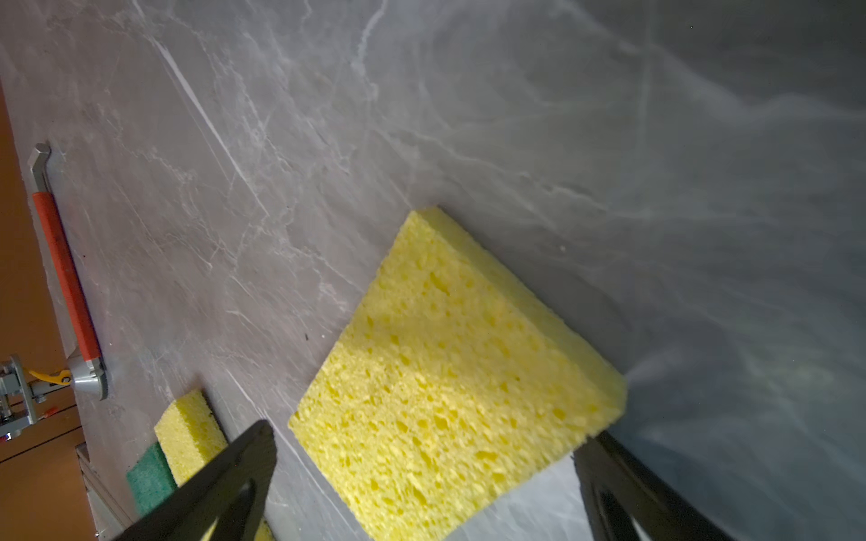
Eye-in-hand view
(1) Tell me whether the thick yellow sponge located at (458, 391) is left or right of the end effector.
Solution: My answer: right.
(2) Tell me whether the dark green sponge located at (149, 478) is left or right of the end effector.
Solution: My answer: left.
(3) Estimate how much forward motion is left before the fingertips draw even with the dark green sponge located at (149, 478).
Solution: Something like 3.8 in.
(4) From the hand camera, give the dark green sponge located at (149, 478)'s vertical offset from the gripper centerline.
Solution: 7.5 in down.
